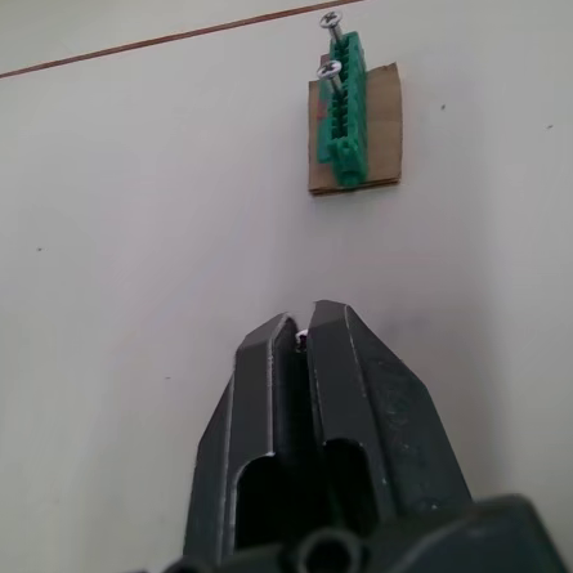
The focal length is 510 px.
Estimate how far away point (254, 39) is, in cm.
17.3
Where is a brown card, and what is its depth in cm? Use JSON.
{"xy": [384, 95], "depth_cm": 14.2}
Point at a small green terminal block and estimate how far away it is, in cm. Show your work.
Position in the image: (340, 130)
Endpoints: (341, 36), (341, 186)
Size in pixels = 186 - 36 = 150 px
Actual size ≈ 4.1 cm
Depth = focal length * actual size / size in pixels = 510 * 4.1 / 150 = 13.9 cm
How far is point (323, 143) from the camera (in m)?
0.131
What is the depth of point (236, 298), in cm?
13.2
